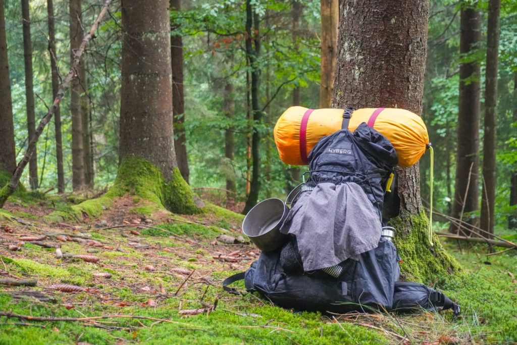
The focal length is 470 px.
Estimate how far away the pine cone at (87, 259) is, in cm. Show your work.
Edge pixels: (72, 256), (100, 259)
Physical span ≈ 24.1 cm
Apparent span = √((100 - 72)² + (259 - 256)²) = 28 px
Depth = focal length × physical span / apparent span = 470 × 24.1 / 28 = 404.5 cm
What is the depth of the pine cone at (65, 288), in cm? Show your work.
Edge pixels: (49, 286), (86, 290)
Physical span ≈ 24.3 cm
Apparent span = √((86 - 49)² + (290 - 286)²) = 37 px
Depth = focal length × physical span / apparent span = 470 × 24.3 / 37 = 308.7 cm
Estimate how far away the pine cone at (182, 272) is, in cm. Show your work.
Edge pixels: (171, 268), (191, 272)
Physical span ≈ 18.9 cm
Apparent span = √((191 - 171)² + (272 - 268)²) = 20 px
Depth = focal length × physical span / apparent span = 470 × 18.9 / 20 = 444.1 cm
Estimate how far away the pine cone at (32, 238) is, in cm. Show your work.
Edge pixels: (18, 239), (46, 237)
Physical span ≈ 26.1 cm
Apparent span = √((46 - 18)² + (239 - 237)²) = 28 px
Depth = focal length × physical span / apparent span = 470 × 26.1 / 28 = 438.1 cm
